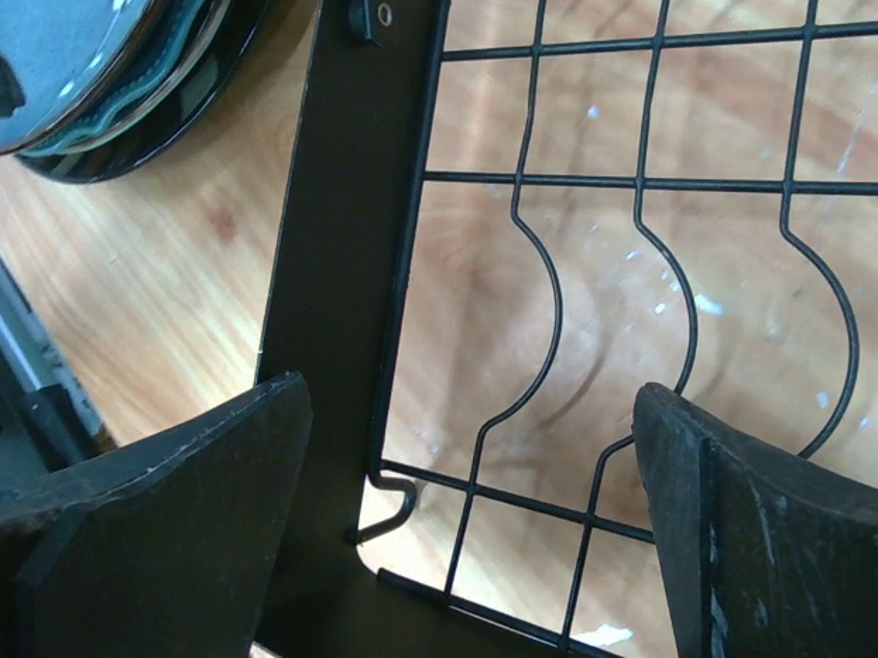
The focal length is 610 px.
> Versus the dish rack at x=342, y=609, is the speckled blue-grey plate at x=68, y=28 further right or further left in the image?
1) right 2) left
2) left
> For reaching the dish rack at x=342, y=609, does the speckled blue-grey plate at x=68, y=28 go up or down in the picture?
1) up 2) down
2) down
> With the dish rack at x=342, y=609 as the destination, does the speckled blue-grey plate at x=68, y=28 travel closer to the camera or farther from the camera?
1) closer 2) farther
1) closer
